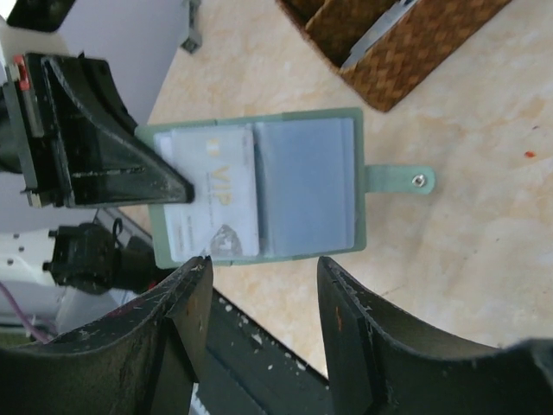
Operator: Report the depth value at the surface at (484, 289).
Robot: 280 millimeters
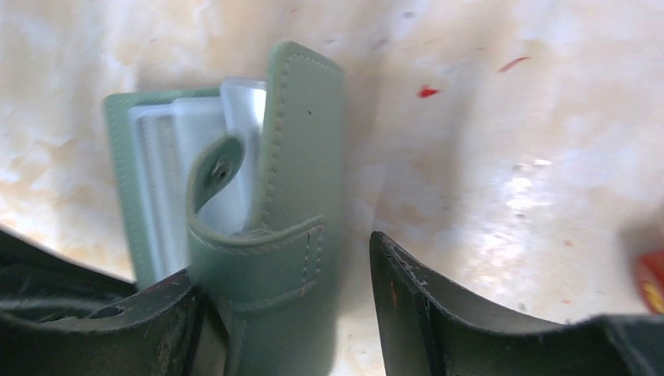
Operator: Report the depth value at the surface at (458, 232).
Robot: 144 millimeters
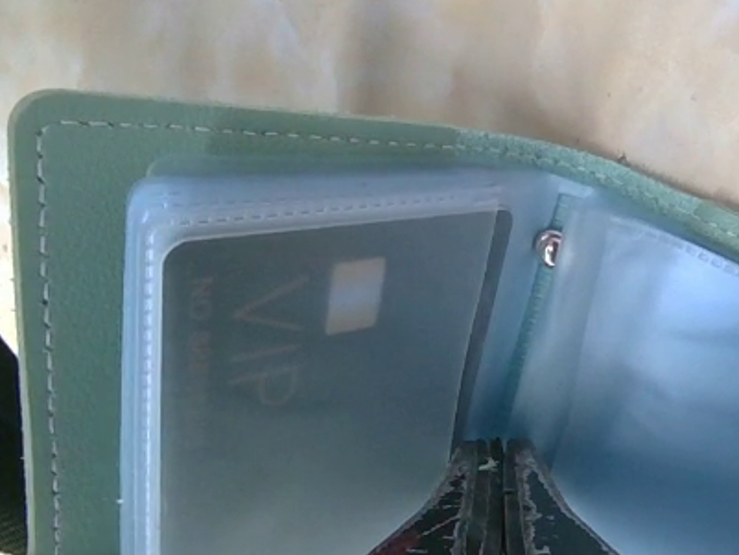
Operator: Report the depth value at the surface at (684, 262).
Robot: 116 millimeters
